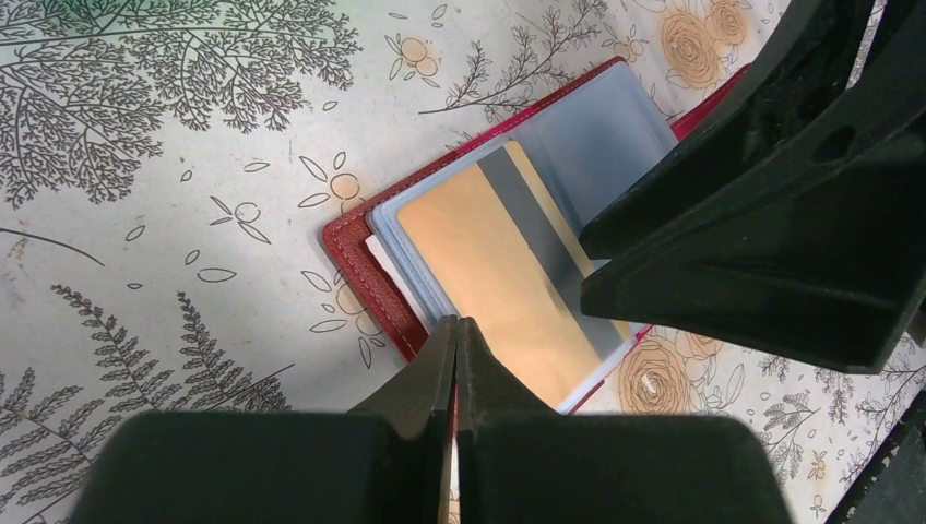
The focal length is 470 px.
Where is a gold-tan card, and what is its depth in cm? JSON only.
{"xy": [487, 229], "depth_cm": 16.0}
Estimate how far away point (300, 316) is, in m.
0.144
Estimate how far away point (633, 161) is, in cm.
20.3
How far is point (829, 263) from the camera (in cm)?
12.3
